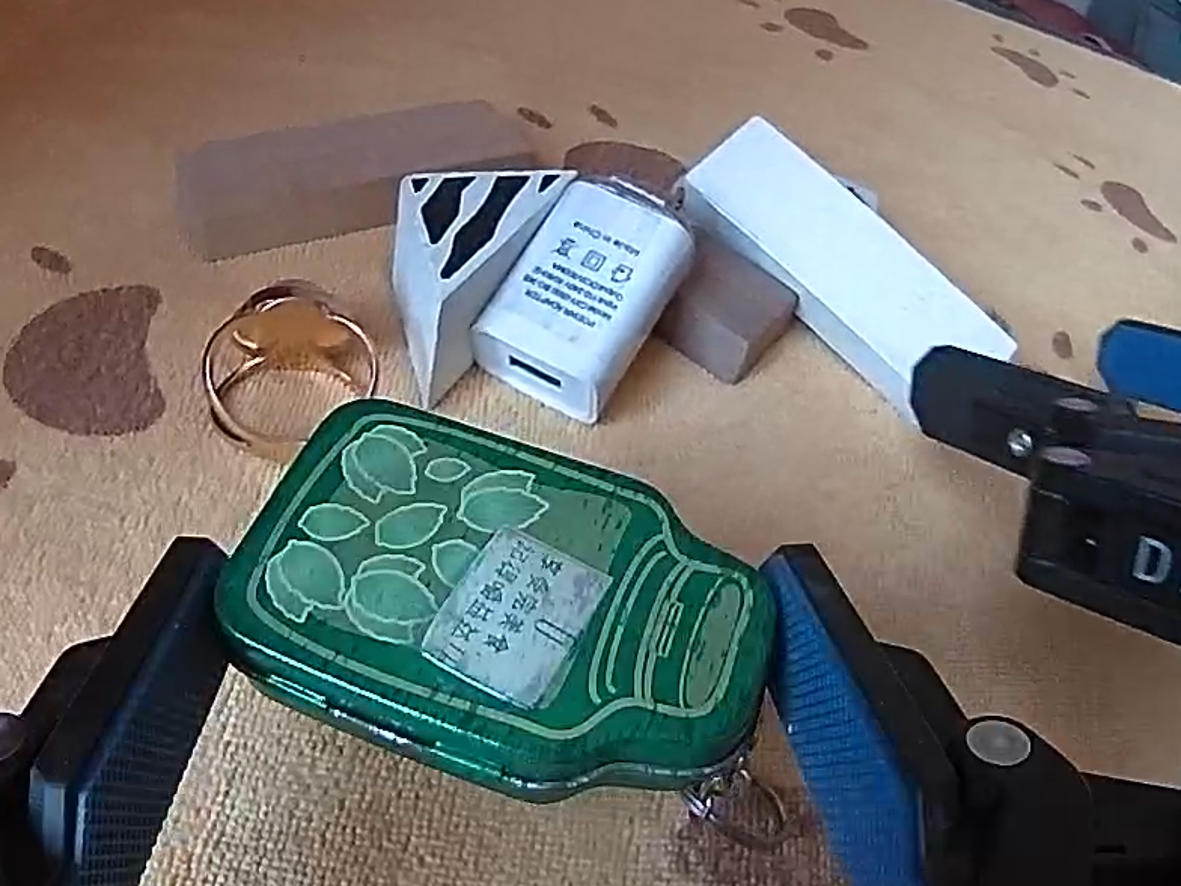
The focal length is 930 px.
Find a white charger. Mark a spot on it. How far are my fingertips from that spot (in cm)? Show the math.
Where the fingertips would meet: at (488, 554), depth ≈ 13.1 cm
White charger: at (592, 284), depth ≈ 18.4 cm
Forward = object depth − fingertip depth = 18.4 − 13.1 = 5.3 cm
Right of the fingertips ≈ 2.1 cm
Down from the fingertips ≈ -4.0 cm
Total distance = √(forward² + right² + down²) = √(5.3² + 2.1² + (-4.0)²) = 7.0 cm
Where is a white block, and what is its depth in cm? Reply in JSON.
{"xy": [759, 195], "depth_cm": 21.8}
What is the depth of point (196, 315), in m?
0.19
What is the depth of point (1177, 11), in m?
1.33
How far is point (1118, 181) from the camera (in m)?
0.34
